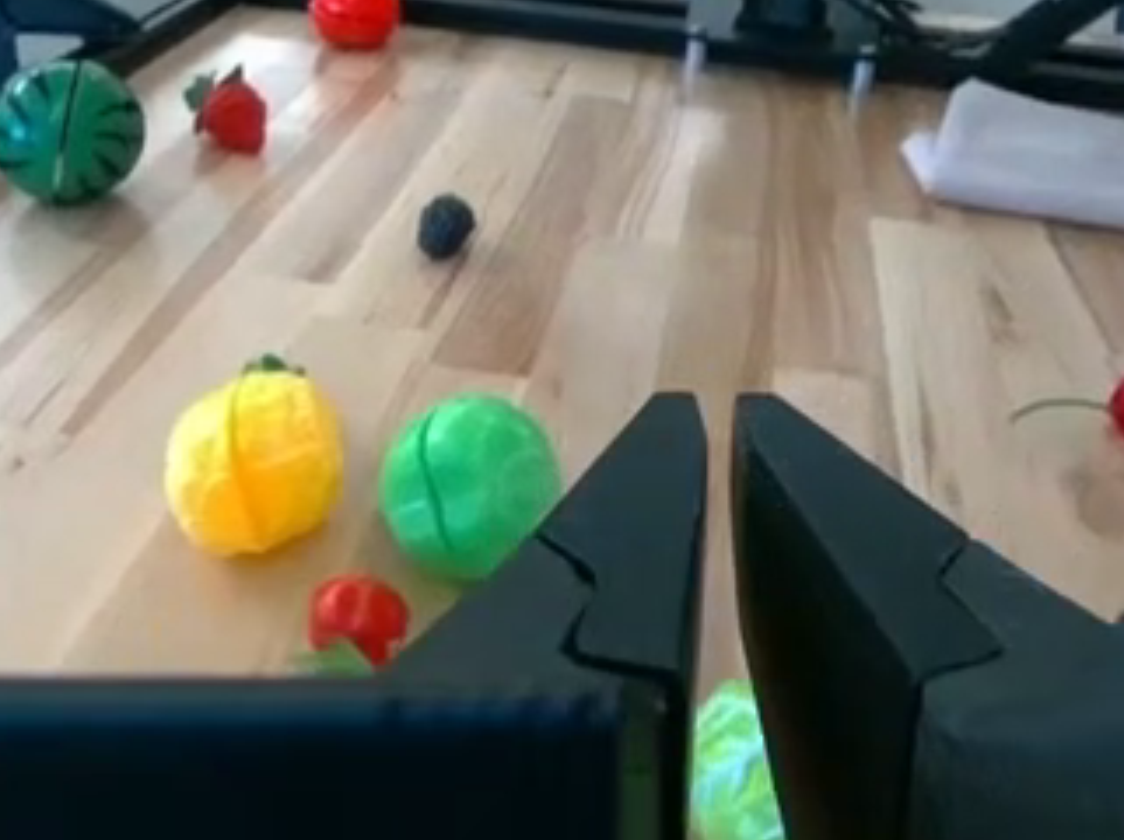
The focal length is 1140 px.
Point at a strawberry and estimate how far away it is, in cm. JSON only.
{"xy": [222, 99], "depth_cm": 53.3}
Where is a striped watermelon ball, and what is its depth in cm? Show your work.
Position in the image: (68, 127)
Edges: (14, 182), (117, 78)
Apparent size = sqrt((117 - 14)**2 + (182 - 78)**2) = 146 px
Real size ~ 5.9 cm
Distance from the camera = focal length * real size / apparent size = 1140 * 5.9 / 146 = 46.1 cm
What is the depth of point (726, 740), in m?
0.237
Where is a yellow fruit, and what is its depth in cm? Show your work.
Position in the image: (253, 453)
Edges: (169, 505), (335, 422)
Apparent size = sqrt((335 - 169)**2 + (505 - 422)**2) = 186 px
Real size ~ 4.8 cm
Distance from the camera = focal length * real size / apparent size = 1140 * 4.8 / 186 = 29.4 cm
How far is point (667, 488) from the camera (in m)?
0.083
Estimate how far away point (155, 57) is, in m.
0.645
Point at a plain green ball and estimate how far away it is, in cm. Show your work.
Position in the image: (470, 474)
Edges: (401, 548), (533, 417)
Apparent size = sqrt((533 - 401)**2 + (548 - 417)**2) = 186 px
Real size ~ 5.1 cm
Distance from the camera = focal length * real size / apparent size = 1140 * 5.1 / 186 = 31.3 cm
